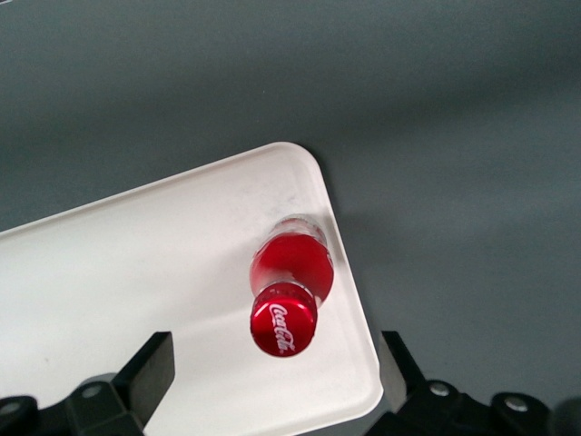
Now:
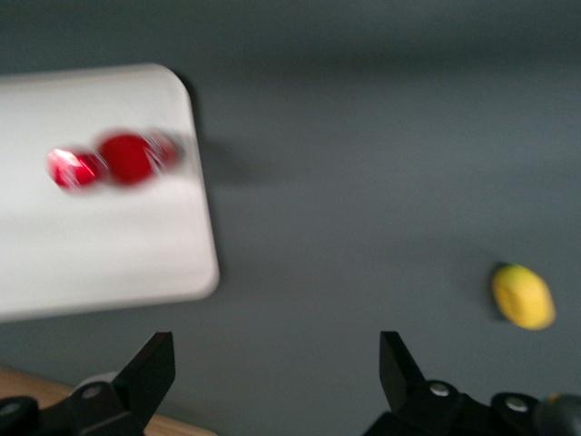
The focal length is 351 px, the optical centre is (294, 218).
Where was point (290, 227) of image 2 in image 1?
[466, 303]
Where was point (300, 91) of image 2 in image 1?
[452, 134]
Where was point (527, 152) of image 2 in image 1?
out of view
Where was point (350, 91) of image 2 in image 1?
[515, 121]
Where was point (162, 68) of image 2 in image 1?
[284, 142]
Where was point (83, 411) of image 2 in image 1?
on the gripper
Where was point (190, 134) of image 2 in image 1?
[327, 213]
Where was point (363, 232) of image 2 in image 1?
[562, 292]
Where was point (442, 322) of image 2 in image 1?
out of view
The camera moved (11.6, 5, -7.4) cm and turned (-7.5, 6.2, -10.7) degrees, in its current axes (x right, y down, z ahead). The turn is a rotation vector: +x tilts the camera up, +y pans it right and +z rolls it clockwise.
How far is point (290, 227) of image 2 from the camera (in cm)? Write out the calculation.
Match in image 1: (466, 303)
Lens distortion: small
With the camera's turn undone = (466, 303) rotated by (7.5, -6.2, 10.7) degrees = (404, 278)
Disparity in x = 404 − 290 = 114 px
Pixels from centre = 404 − 294 = 110 px
Depth = (focal length × move right − pixels from centre × move ahead) ÷ disparity = (351 × 11.6 − 110 × (-7.4)) ÷ 114 = (4071.6 − (-814)) ÷ 114 = 4885.6 ÷ 114 = 42.9 cm
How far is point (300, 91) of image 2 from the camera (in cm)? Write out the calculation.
Match in image 1: (452, 134)
Lens distortion: small
With the camera's turn undone = (452, 134) rotated by (7.5, -6.2, 10.7) degrees = (430, 116)
Disparity in x = 430 − 300 = 130 px
Pixels from centre = 430 − 294 = 136 px
Depth = (focal length × move right − pixels from centre × move ahead) ÷ disparity = (351 × 11.6 − 136 × (-7.4)) ÷ 130 = (4071.6 − (-1006.4)) ÷ 130 = 5078 ÷ 130 = 39.1 cm
